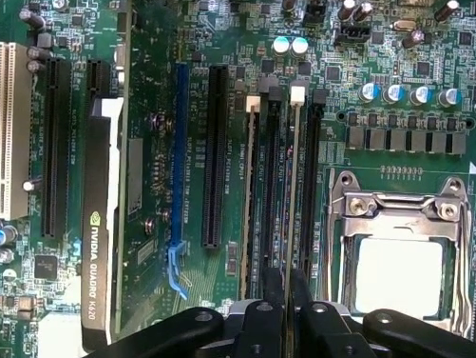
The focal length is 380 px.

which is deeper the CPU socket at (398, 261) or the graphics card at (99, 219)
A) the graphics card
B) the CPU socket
B) the CPU socket
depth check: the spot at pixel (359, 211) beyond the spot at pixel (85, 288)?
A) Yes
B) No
A) Yes
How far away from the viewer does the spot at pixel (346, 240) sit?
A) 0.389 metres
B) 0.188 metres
B) 0.188 metres
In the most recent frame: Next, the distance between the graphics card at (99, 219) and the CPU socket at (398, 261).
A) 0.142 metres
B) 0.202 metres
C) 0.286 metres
A) 0.142 metres
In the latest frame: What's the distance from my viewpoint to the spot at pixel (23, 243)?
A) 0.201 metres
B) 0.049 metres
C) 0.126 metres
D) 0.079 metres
A) 0.201 metres
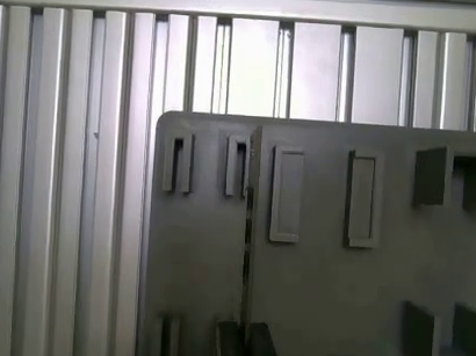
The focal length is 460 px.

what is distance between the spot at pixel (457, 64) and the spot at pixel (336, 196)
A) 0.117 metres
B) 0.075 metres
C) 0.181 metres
A) 0.117 metres
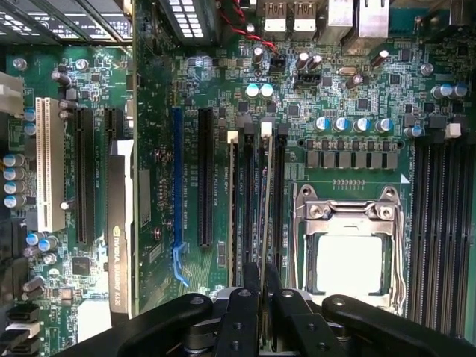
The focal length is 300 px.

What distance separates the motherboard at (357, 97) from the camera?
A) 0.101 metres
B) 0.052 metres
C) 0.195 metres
C) 0.195 metres
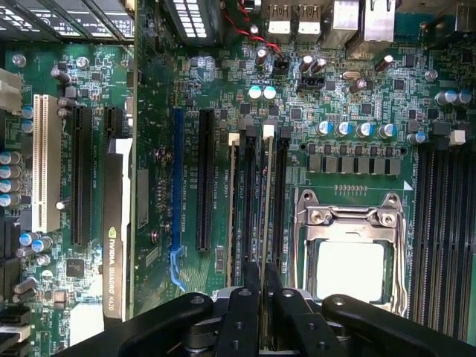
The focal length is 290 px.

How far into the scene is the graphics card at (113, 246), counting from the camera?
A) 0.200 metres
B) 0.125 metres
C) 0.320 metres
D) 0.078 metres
B) 0.125 metres
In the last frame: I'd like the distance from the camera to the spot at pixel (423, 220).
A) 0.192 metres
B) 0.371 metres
A) 0.192 metres
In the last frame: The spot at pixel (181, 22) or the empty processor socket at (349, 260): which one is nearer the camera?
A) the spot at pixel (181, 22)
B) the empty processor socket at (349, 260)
A) the spot at pixel (181, 22)
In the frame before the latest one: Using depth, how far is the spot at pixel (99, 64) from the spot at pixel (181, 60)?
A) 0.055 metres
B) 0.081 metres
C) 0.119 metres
A) 0.055 metres
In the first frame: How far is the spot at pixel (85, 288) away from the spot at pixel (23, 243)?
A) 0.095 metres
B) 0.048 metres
A) 0.095 metres
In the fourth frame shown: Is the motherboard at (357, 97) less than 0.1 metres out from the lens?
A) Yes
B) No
B) No
